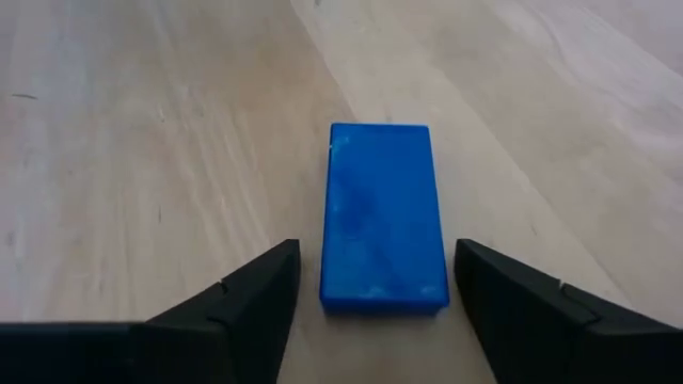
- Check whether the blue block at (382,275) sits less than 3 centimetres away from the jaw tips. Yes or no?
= Yes
